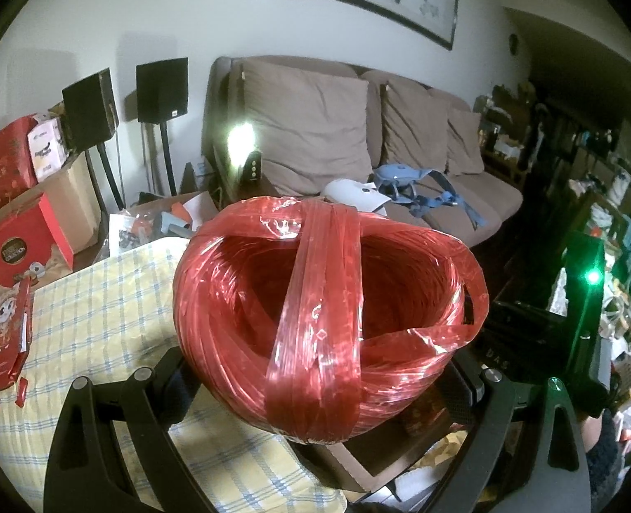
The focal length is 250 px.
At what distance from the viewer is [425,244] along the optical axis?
0.097m

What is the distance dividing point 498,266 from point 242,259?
5.951 ft

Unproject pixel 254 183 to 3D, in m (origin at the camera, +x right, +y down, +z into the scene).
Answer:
(-0.146, -0.173, 0.578)

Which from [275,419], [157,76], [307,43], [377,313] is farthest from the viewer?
[307,43]

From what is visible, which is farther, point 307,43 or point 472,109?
point 472,109

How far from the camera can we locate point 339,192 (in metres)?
0.777

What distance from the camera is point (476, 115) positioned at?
56.78 inches

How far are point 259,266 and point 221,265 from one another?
1.7 centimetres

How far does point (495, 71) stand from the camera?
1.704 m

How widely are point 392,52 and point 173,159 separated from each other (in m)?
1.376

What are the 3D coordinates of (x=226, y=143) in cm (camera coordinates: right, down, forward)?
(-23.2, -29.3, 58.8)

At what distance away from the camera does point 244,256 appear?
0.317ft

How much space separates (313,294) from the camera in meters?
0.072

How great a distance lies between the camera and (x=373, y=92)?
3.339 ft

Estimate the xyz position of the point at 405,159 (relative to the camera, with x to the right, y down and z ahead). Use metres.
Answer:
(0.453, -0.486, 1.159)

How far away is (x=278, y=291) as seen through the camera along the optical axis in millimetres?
110

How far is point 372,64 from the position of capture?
1120mm

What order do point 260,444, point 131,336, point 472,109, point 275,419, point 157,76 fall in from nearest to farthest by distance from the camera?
1. point 275,419
2. point 260,444
3. point 131,336
4. point 157,76
5. point 472,109

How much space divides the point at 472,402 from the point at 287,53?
1294 millimetres

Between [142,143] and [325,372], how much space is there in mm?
1170

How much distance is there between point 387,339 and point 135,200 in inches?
48.91

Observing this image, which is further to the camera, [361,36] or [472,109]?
[472,109]

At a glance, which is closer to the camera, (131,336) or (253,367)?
(253,367)
